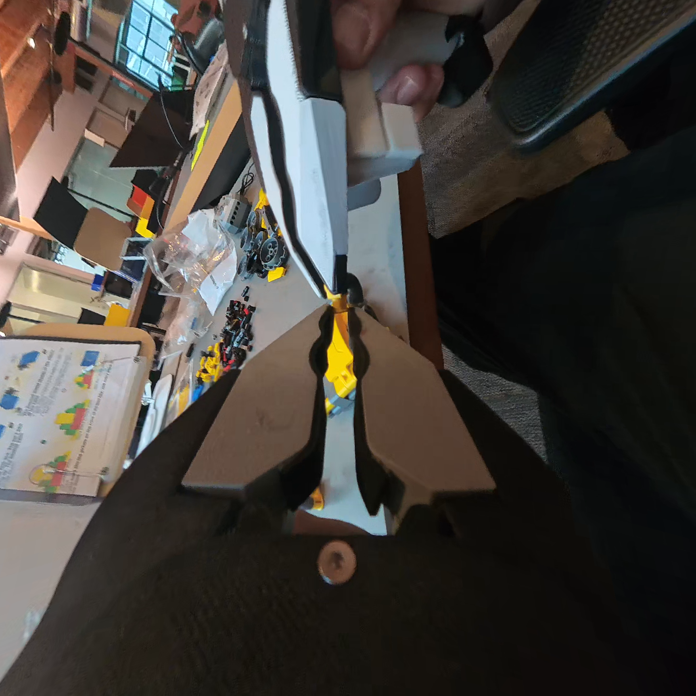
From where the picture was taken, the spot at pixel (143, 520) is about 6 centimetres away.
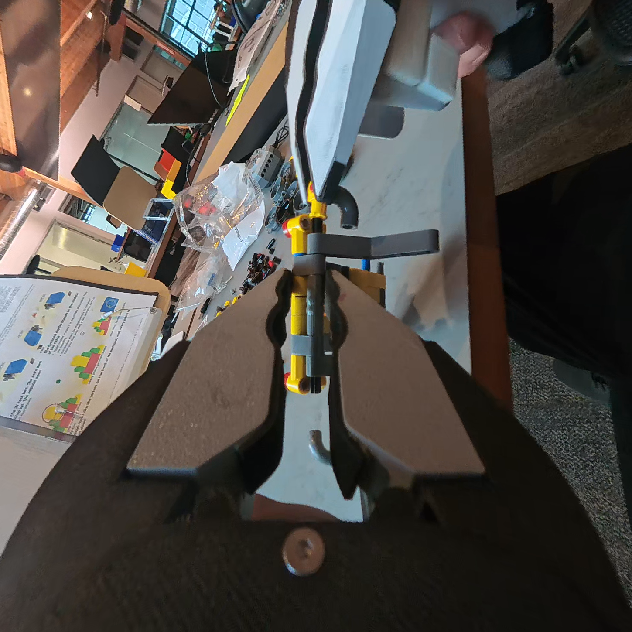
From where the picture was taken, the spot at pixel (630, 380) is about 23 centimetres away.
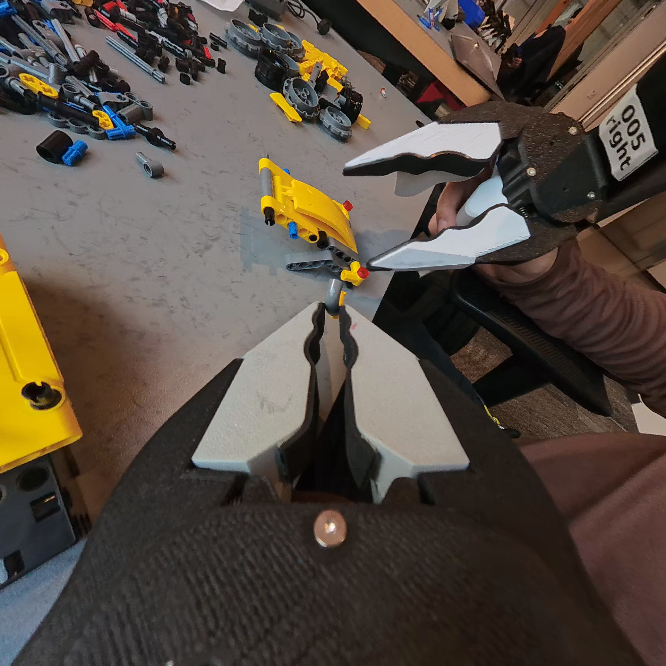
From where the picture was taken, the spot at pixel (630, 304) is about 28 centimetres away.
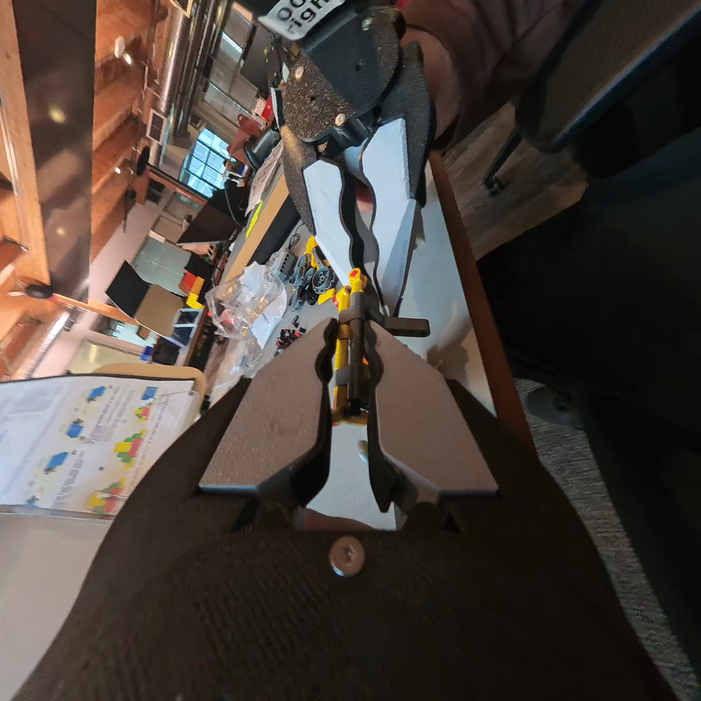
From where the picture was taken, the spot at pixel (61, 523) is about 42 centimetres away.
